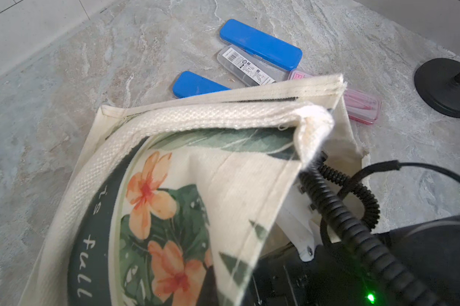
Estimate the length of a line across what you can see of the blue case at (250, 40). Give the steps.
Physical size: about 16.0 cm
Edge pixels: (222, 27), (299, 62)
Apparent size = sqrt((299 - 222)^2 + (62 - 27)^2) = 85 px
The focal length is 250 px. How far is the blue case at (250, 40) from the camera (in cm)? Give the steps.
Depth = focal length * physical size / apparent size = 250 * 16.0 / 85 = 47.1 cm
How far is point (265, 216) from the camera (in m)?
0.089
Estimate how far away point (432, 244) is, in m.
0.087
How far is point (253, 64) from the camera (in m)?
0.451
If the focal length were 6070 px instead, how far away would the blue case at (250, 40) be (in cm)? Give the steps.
Depth = focal length * physical size / apparent size = 6070 * 16.0 / 85 = 1142.6 cm
